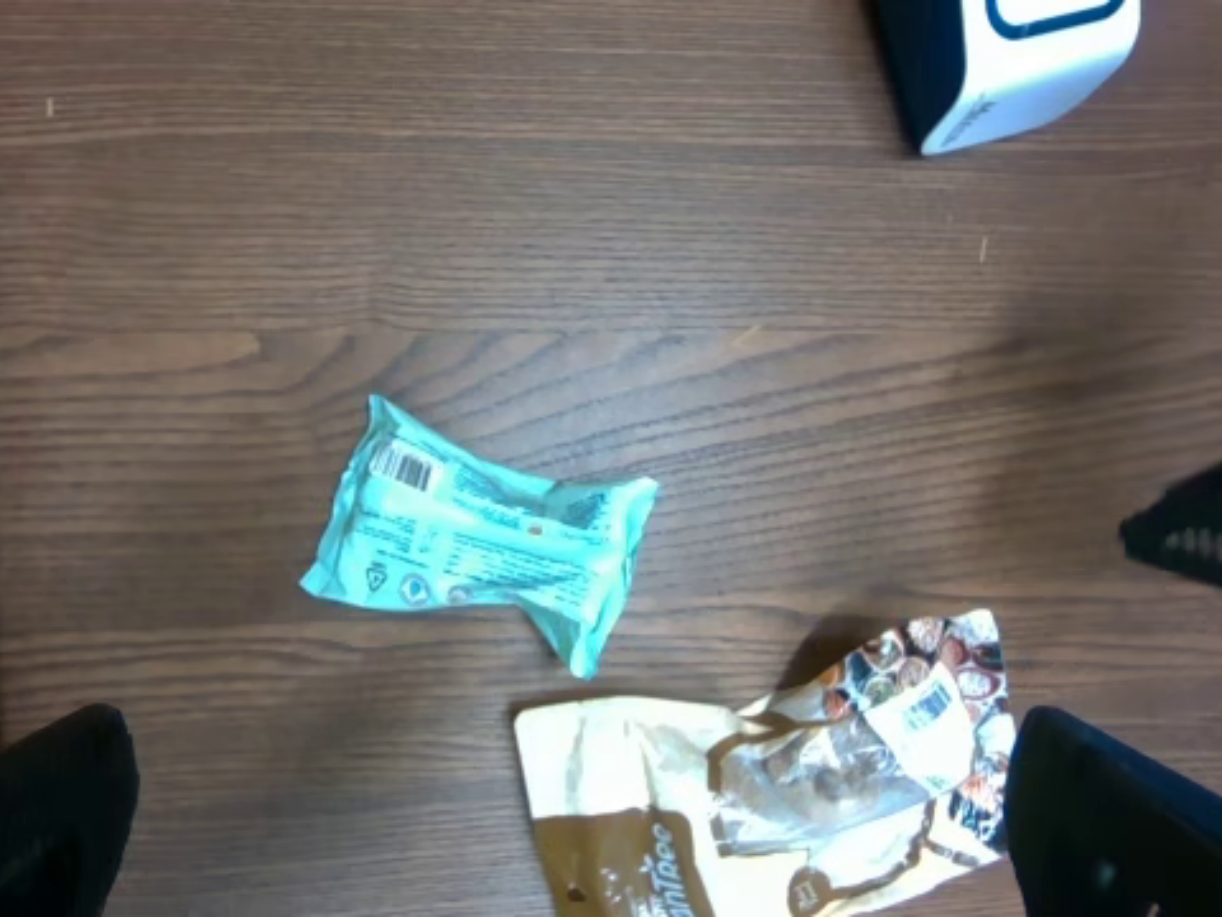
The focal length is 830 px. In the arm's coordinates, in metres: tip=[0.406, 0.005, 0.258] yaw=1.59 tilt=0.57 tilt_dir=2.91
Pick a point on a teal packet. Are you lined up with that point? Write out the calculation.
Teal packet: at (456, 531)
Spot straight below the gripper: (460, 602)
Error right in the image ≈ -0.001 m
Error up in the image ≈ 0.028 m
Image right, in the arm's axes = (cos(yaw), sin(yaw)) = (cos(1.59), sin(1.59)) = (-0.019, 1.000)
Image up, in the arm's axes = (-sin(yaw), cos(yaw)) = (-1.000, -0.019)
Move = error right × image right + error up × image up = -0.001 × (-0.019, 1.000) + 0.028 × (-1.000, -0.019) = (-0.028, -0.002) m
Goal = tip + move = (0.406, 0.005) + (-0.028, -0.002) = (0.378, 0.003) m
Distance to move = √((-0.028)² + (-0.002)²) = 0.028 m
Lined up (within 0.02 m)? 0.028 ≥ 0.02, so no
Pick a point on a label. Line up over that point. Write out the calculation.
Label: at (920, 722)
Spot straight below the gripper: (460, 602)
Error right in the image ≈ 0.202 m
Error up in the image ≈ -0.054 m
Image right, in the arm's axes = (cos(yaw), sin(yaw)) = (cos(1.59), sin(1.59)) = (-0.019, 1.000)
Image up, in the arm's axes = (-sin(yaw), cos(yaw)) = (-1.000, -0.019)
Move = error right × image right + error up × image up = 0.202 × (-0.019, 1.000) + (-0.054) × (-1.000, -0.019) = (0.050, 0.203) m
Goal = tip + move = (0.406, 0.005) + (0.050, 0.203) = (0.456, 0.208) m
Distance to move = √(0.050² + 0.203²) = 0.209 m
Lined up before the move (within 0.02 m)? 0.209 ≥ 0.02, so no
